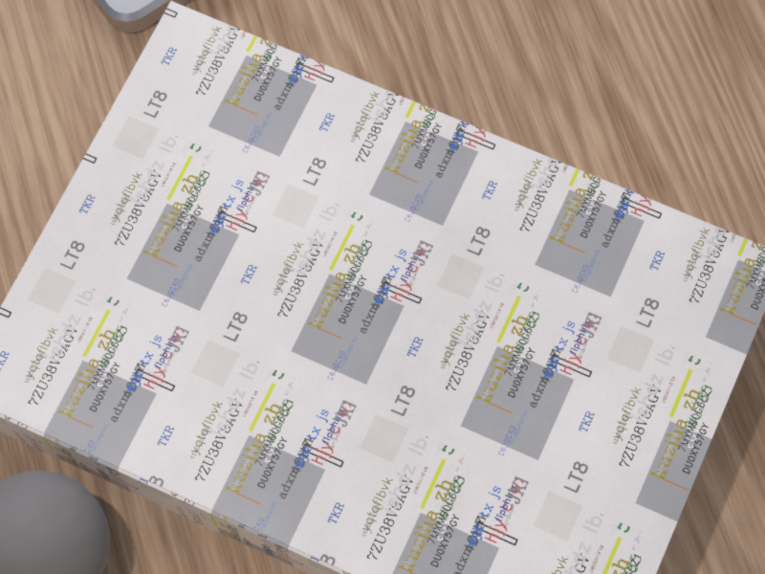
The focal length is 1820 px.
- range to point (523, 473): 539 millimeters
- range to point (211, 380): 549 millimeters
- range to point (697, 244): 562 millimeters
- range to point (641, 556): 530 millimeters
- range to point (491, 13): 622 millimeters
